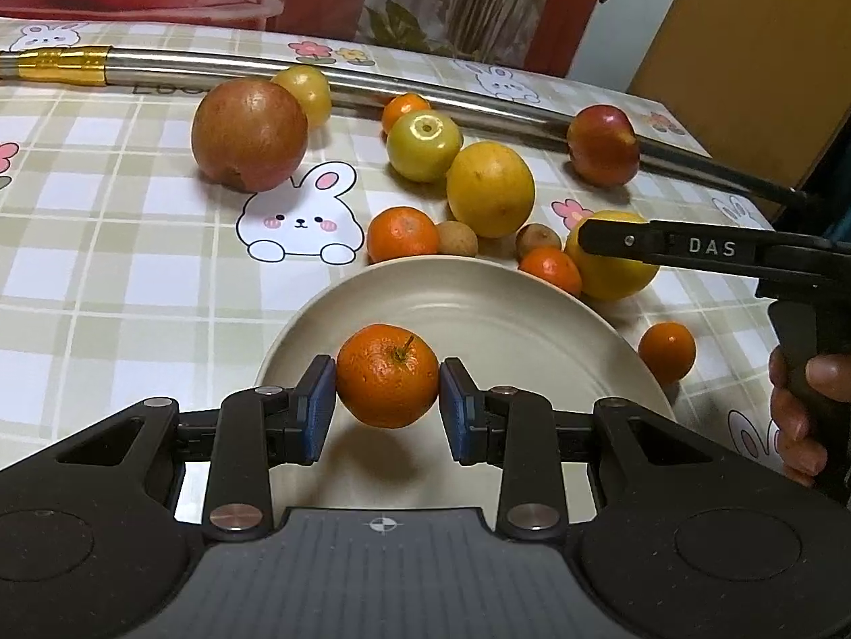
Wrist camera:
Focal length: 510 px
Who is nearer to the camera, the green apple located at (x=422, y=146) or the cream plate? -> The cream plate.
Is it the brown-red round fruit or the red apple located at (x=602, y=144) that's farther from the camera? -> The red apple.
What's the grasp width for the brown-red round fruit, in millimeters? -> 64 millimeters.
